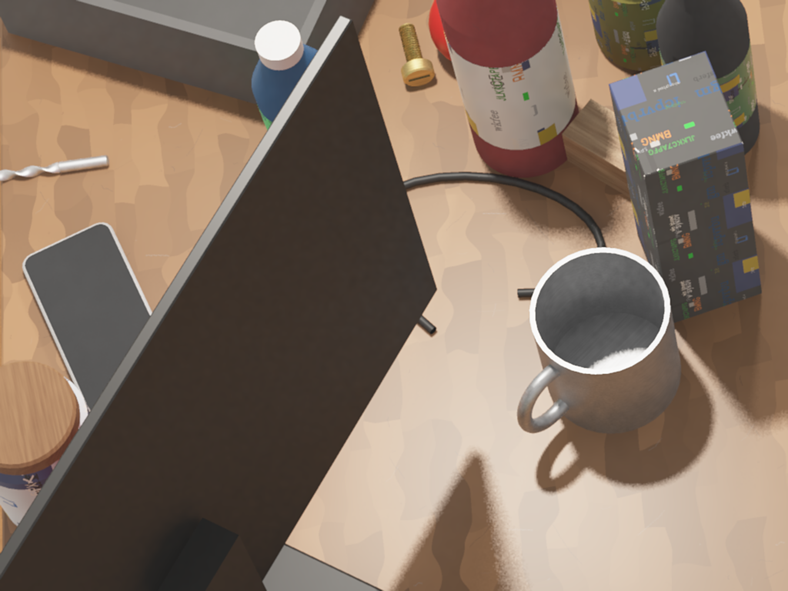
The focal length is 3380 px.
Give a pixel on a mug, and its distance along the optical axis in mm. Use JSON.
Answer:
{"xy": [602, 344], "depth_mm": 2266}

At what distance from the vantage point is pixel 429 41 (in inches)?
94.45

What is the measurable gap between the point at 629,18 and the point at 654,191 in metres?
0.22

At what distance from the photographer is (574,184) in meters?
2.33

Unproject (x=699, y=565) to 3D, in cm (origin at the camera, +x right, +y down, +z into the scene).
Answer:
(19.8, 17.5, 218.9)

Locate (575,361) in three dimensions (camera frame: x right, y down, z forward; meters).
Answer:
(0.121, 0.044, 2.264)

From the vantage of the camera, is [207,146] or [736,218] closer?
[736,218]

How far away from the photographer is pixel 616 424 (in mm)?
2227

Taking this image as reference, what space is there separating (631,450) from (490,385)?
108 mm

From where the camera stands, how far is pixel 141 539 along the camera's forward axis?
188.6 centimetres

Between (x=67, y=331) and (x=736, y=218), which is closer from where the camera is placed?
(x=736, y=218)

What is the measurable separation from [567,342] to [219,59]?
320mm

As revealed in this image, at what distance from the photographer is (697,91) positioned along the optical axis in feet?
6.91

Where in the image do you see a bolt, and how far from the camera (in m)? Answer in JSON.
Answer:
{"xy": [415, 61], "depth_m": 2.366}

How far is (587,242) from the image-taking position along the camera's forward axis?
230.7cm

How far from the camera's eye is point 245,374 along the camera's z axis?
192.5 centimetres

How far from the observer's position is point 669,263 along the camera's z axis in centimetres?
219.4

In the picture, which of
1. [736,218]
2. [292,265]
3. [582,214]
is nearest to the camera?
[292,265]

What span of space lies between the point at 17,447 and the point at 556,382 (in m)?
0.35
